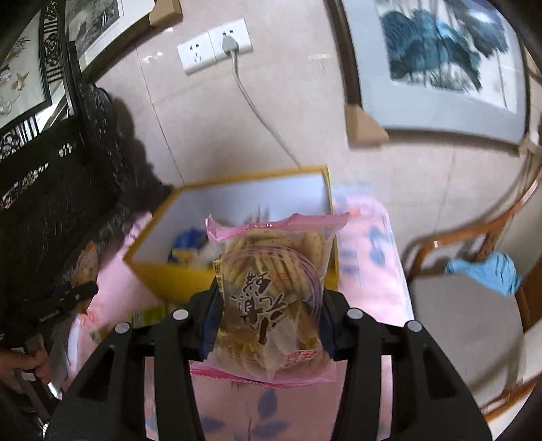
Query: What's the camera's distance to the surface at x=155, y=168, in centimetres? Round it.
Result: 56 cm or so.
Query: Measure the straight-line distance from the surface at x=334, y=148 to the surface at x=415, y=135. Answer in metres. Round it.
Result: About 0.20 m apart.
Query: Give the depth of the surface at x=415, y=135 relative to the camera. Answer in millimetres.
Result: 349 mm.
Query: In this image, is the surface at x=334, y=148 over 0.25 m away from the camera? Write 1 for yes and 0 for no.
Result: 1
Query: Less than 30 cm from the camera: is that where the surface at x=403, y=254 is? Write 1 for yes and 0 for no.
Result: 0
